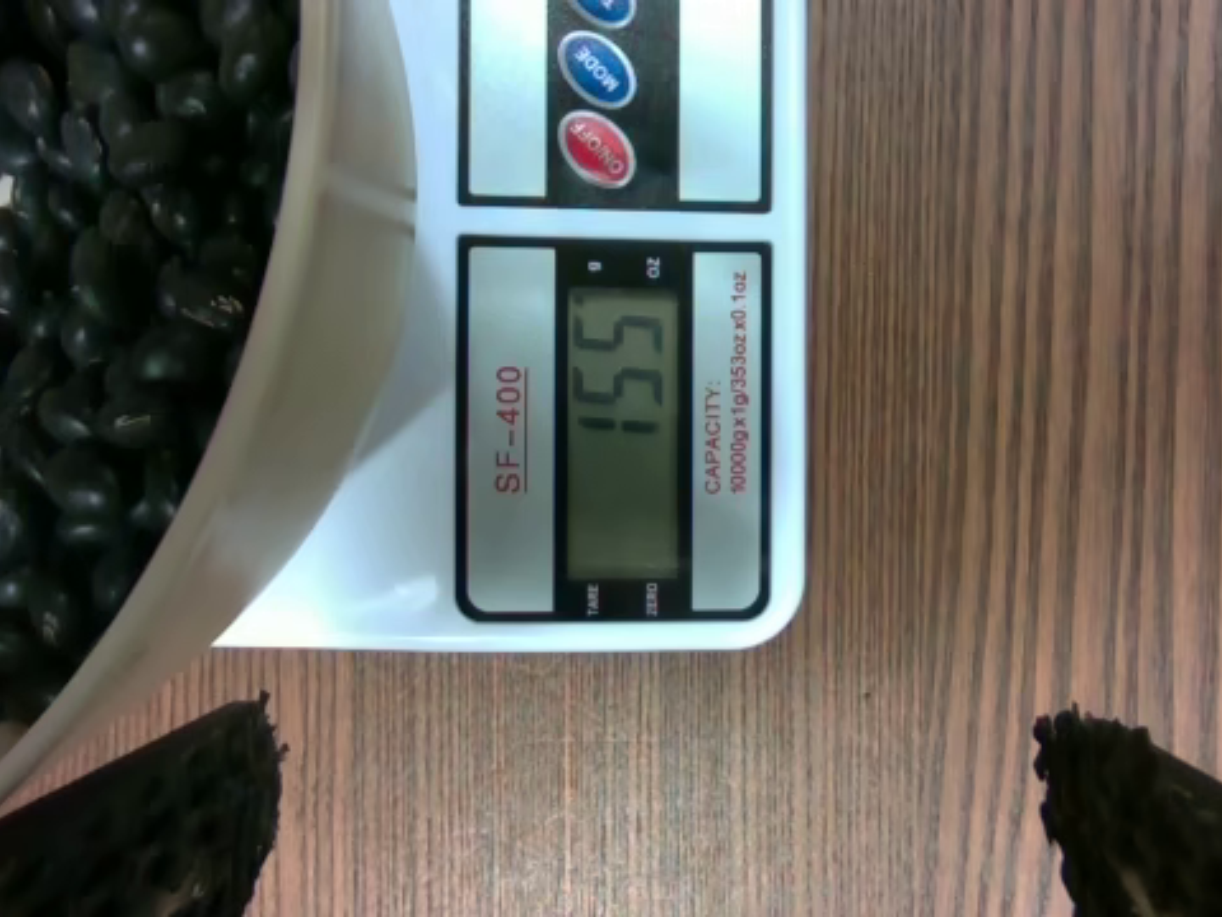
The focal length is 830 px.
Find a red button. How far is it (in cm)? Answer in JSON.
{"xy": [594, 149], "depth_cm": 14.7}
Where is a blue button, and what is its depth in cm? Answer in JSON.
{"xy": [599, 59], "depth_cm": 14.8}
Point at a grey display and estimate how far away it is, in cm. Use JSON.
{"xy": [625, 419], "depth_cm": 14.8}
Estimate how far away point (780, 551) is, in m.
0.150
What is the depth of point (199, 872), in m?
0.082
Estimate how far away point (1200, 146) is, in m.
0.163
